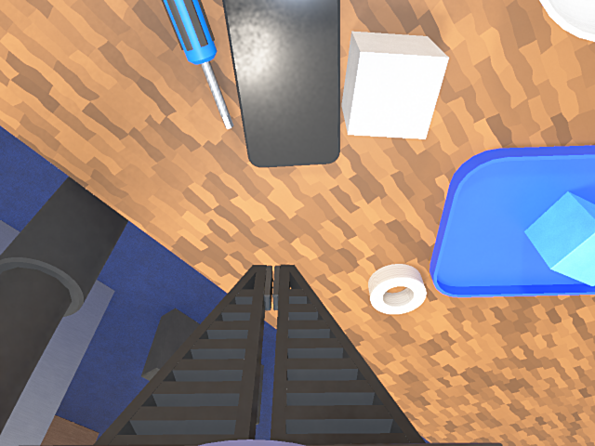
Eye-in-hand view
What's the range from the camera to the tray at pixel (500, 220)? Around 35.7 cm
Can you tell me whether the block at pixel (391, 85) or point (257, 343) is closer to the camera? Point (257, 343)
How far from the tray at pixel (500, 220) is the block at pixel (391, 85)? Around 19.6 cm
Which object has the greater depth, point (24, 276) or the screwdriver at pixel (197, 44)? Point (24, 276)
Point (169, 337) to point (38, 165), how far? Around 70.4 cm
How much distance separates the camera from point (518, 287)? Around 40.8 cm
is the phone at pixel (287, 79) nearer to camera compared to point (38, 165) Yes
